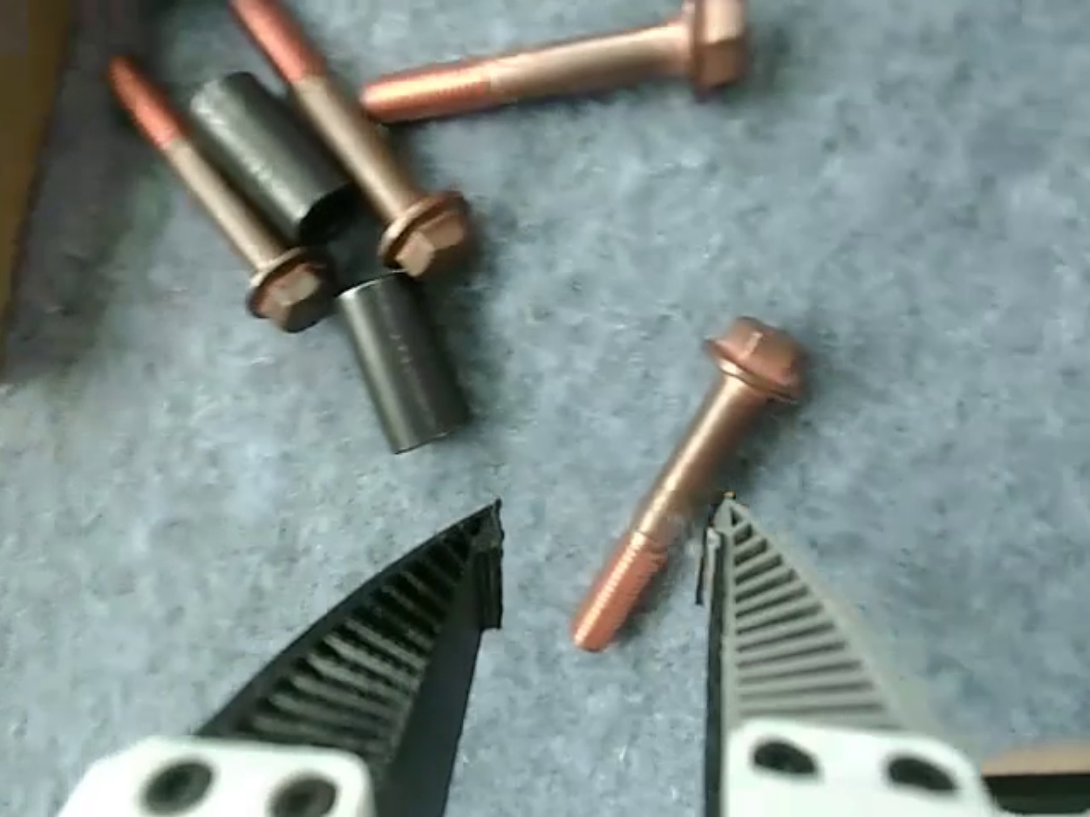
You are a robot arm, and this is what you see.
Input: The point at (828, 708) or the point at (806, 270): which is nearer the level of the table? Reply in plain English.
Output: It's the point at (806, 270).
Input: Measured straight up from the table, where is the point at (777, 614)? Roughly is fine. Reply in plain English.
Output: It's 2 in up.
